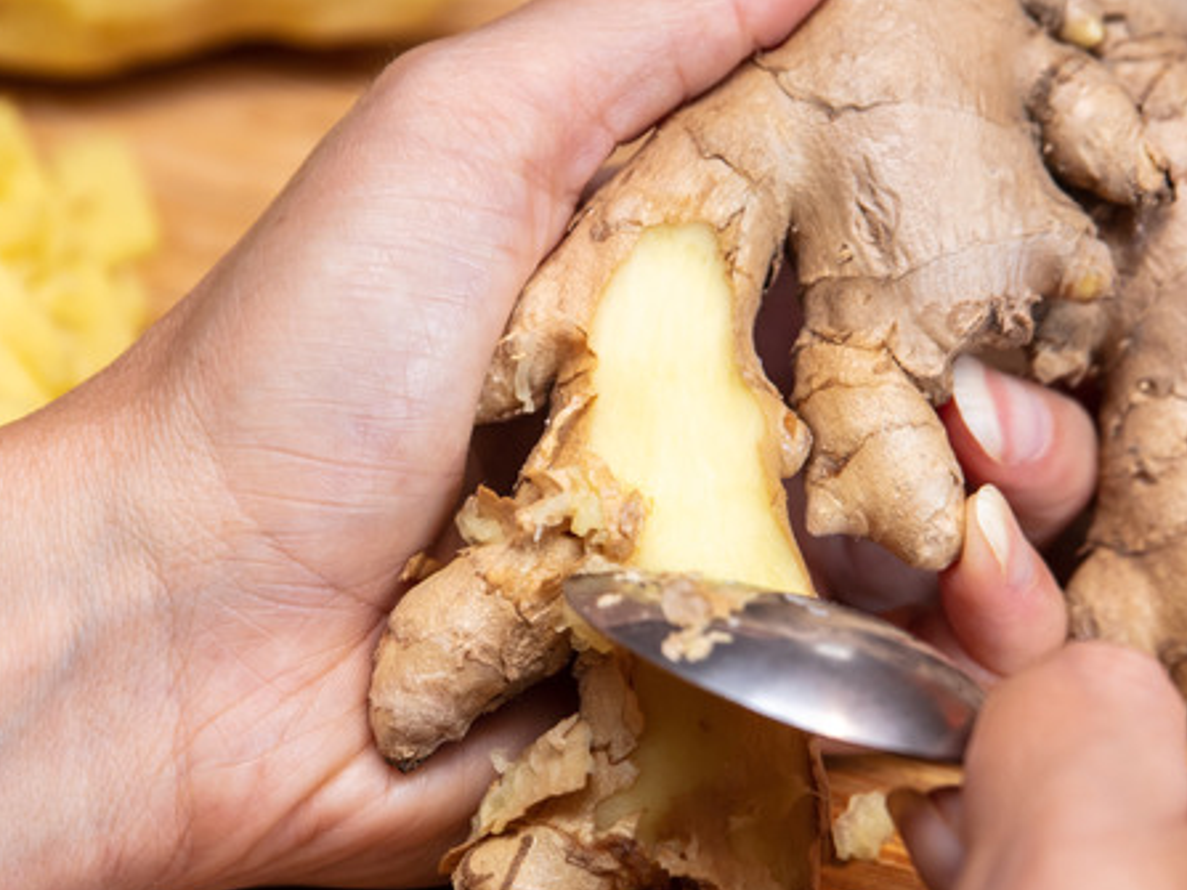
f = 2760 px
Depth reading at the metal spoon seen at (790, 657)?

29.7 centimetres.

